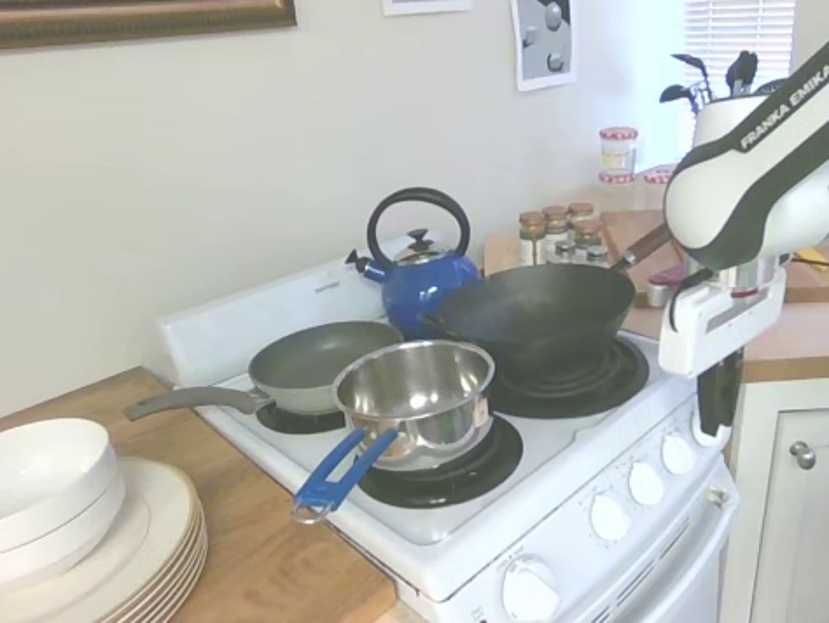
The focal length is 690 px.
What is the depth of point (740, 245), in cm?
52.4
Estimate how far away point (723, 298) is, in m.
0.66
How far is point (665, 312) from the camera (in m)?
0.66
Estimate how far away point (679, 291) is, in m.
0.64
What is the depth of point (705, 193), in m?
0.53
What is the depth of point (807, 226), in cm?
54.1
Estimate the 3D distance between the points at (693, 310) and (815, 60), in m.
0.25
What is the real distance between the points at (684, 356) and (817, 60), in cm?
29.0
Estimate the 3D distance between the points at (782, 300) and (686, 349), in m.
0.19
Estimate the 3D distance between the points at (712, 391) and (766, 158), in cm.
30.3
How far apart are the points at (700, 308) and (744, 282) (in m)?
0.06
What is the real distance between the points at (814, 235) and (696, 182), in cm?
10.8
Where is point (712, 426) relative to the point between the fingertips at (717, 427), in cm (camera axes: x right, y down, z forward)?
-1.4, -0.7, -2.4
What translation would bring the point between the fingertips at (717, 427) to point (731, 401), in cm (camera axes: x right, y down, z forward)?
1.4, -2.9, -0.4
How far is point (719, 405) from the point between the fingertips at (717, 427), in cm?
4.6
